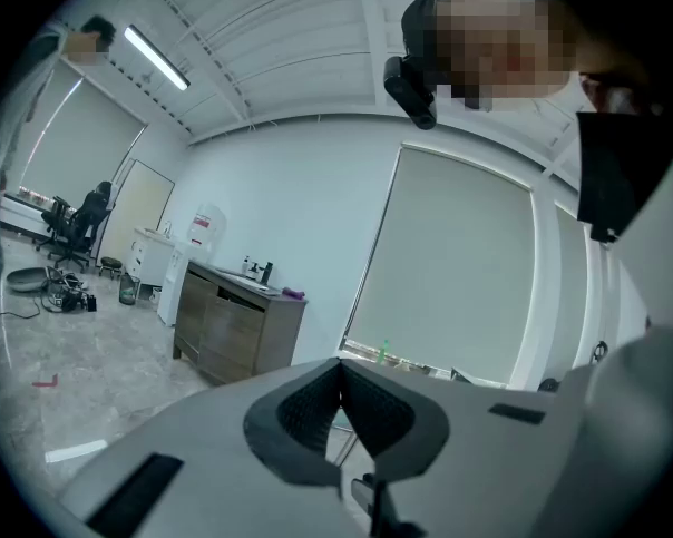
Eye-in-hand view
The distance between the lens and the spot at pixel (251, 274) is 4.5 feet.
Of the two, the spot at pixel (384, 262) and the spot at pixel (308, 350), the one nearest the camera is the spot at pixel (308, 350).
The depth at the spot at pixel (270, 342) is 2.8 feet.
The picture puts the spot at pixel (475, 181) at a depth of 4.3 feet.
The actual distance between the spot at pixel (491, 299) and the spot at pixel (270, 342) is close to 5.6 feet.
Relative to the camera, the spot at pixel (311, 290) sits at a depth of 4.2 feet.
